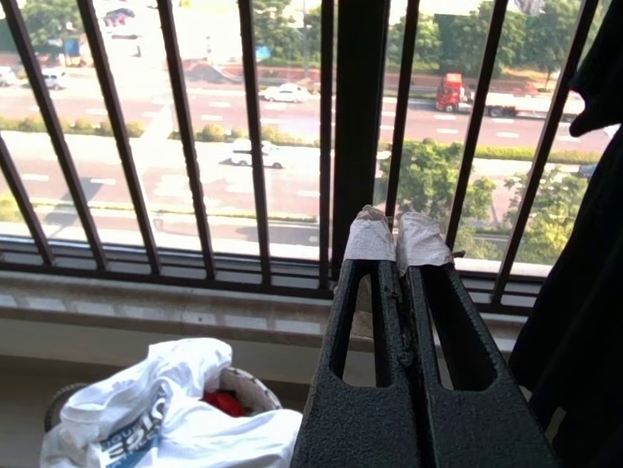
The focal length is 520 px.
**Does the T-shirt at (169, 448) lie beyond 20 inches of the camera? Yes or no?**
Yes.

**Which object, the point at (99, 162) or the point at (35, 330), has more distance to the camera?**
The point at (35, 330).

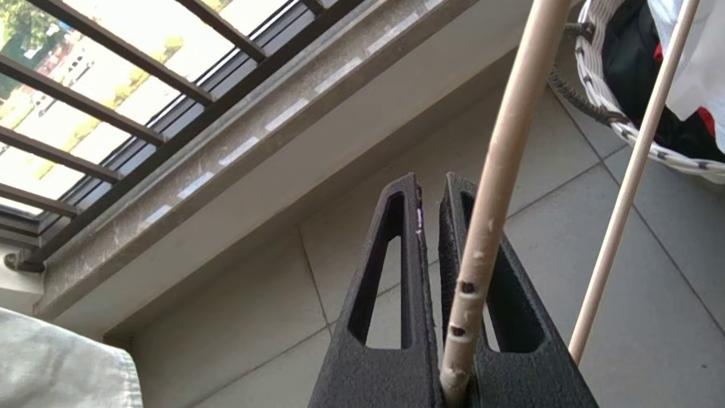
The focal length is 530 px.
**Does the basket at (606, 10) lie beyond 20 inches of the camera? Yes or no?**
Yes.

